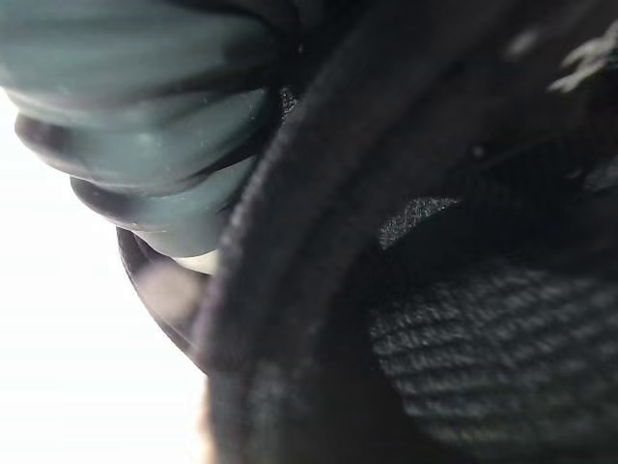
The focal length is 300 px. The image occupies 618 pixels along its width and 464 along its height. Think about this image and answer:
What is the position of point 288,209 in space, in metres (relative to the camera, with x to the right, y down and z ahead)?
(-0.002, -0.009, 0.069)

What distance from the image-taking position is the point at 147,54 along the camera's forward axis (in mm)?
68

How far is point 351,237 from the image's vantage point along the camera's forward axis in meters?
0.080

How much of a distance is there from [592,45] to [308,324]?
9.9 centimetres

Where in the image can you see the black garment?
[464,289]

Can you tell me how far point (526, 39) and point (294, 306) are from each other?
0.089m

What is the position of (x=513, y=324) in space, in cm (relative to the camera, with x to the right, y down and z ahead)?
(4.2, 1.5, 6.0)

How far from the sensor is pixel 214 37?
0.229 ft

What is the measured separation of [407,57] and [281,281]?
63mm

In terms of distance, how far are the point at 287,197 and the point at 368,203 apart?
0.025 m

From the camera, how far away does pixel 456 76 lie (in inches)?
2.97

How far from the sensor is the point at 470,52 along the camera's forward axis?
7.4 cm

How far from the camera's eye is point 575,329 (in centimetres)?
6.1

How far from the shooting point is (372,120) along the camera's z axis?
0.073m

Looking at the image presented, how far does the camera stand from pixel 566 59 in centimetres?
7.6
